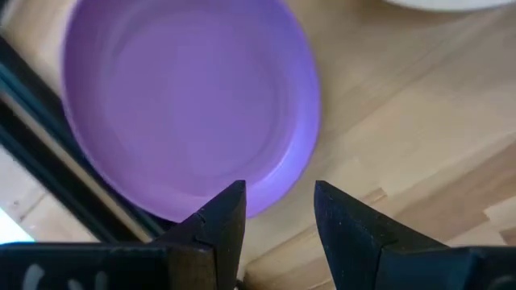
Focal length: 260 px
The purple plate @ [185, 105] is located 13.3 centimetres from the end effector's fingertips.
